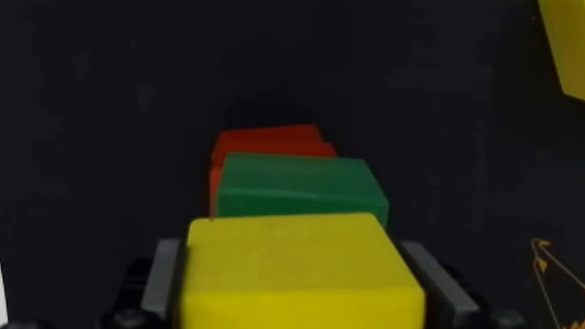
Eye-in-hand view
1. Estimate depth: the spot at column 581, row 47.
31.7 centimetres.
2. Tell me the distance from the camera to the spot at column 95, row 152.
36.7 centimetres.
3. What distance is the spot at column 14, row 102 from the camera at?
35.8 centimetres.
4. Depth to the spot at column 431, row 8, please.
35.1 centimetres.
5. Using depth, how far is the spot at column 95, row 152 from the spot at column 14, row 102?
5.2 centimetres.
6. So how far away from us is the spot at column 414, row 79 in this picture?
35.9 centimetres.
7. Where along the depth axis is the spot at column 167, row 212, counting from the camera?
37.7 centimetres.
